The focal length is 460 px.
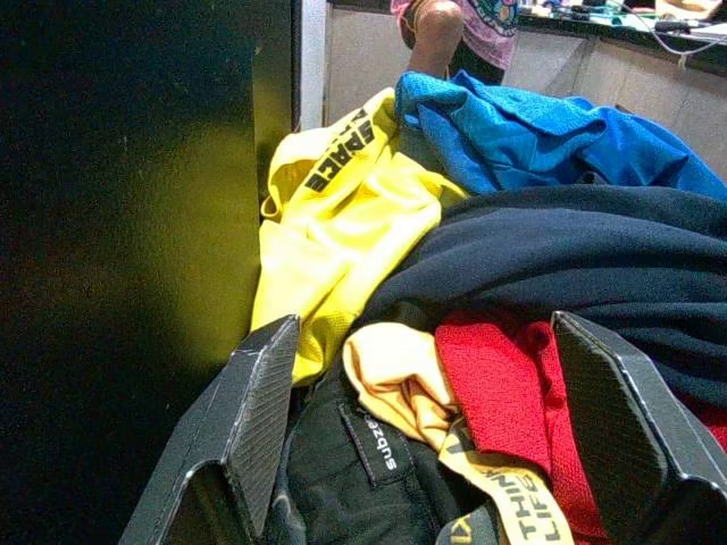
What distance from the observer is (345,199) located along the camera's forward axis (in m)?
0.33

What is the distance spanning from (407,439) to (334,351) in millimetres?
84

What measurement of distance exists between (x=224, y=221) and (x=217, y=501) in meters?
0.18

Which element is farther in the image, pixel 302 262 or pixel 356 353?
pixel 302 262

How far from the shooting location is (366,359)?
22.4 cm

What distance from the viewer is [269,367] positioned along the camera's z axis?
89mm

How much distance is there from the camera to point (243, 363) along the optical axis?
0.09 meters

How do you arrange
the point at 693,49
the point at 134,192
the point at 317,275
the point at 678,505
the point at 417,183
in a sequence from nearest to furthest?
the point at 678,505
the point at 134,192
the point at 317,275
the point at 417,183
the point at 693,49

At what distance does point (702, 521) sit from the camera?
0.06 m

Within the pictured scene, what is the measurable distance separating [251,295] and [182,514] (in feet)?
0.73

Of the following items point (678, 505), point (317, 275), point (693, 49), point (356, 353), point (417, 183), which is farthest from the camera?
point (693, 49)

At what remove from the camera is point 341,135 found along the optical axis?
1.099ft

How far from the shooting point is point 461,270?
25.3 cm

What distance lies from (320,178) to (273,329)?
24.0cm

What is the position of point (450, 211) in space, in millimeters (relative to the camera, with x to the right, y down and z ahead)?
(56, -42, 316)

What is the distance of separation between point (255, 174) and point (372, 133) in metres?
0.11

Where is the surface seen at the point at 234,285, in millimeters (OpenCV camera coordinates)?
(-73, 7, 254)

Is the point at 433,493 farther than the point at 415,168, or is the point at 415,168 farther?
the point at 415,168

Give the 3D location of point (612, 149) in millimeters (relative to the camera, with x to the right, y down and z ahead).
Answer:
(177, -90, 333)

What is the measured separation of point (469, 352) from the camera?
239mm

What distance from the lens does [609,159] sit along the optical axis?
1.080 ft

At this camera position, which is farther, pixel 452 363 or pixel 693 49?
pixel 693 49

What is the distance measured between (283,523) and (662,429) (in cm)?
17.4
